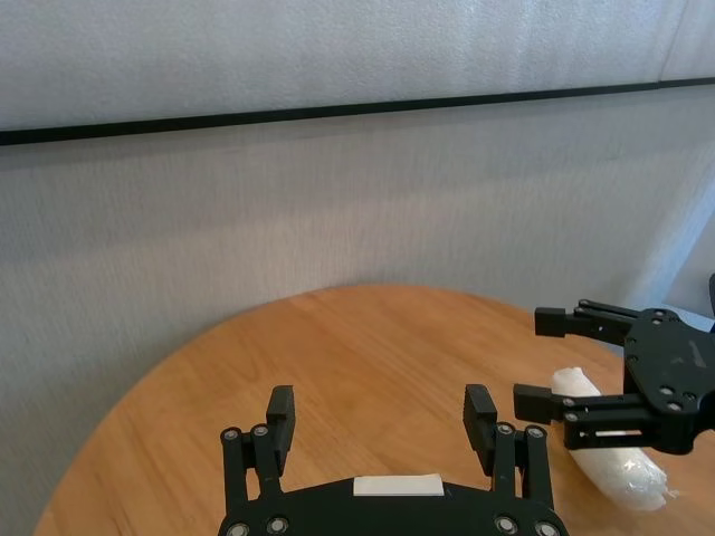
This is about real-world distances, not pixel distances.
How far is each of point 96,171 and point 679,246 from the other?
1244mm

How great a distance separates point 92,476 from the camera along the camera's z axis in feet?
1.20

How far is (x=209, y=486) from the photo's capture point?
0.36m

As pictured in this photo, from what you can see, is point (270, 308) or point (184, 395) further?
point (270, 308)

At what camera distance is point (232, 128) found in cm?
45.5

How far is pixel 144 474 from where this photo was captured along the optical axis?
1.210 feet

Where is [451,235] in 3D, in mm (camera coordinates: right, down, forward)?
(155, -58, 682)

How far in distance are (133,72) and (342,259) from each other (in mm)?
330

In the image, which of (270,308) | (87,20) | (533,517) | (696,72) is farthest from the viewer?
(696,72)

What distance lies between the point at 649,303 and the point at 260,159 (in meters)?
1.13

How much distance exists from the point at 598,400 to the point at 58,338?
0.52 metres

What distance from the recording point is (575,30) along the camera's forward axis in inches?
22.33

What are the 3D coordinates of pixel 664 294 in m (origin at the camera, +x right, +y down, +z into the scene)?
(0.841, 0.058, 1.172)

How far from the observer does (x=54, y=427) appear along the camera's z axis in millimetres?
525

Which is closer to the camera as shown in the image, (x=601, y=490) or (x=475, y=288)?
(x=601, y=490)

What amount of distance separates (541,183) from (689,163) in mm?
439

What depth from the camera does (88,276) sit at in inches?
18.07

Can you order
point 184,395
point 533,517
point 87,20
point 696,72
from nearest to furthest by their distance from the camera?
point 533,517
point 87,20
point 184,395
point 696,72

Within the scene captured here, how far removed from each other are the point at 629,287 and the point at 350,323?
0.84 metres

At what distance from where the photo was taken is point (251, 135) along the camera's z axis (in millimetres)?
467

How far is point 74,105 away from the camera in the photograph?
1.193 feet

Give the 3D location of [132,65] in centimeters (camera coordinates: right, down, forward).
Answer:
(-18.7, -17.6, 36.9)
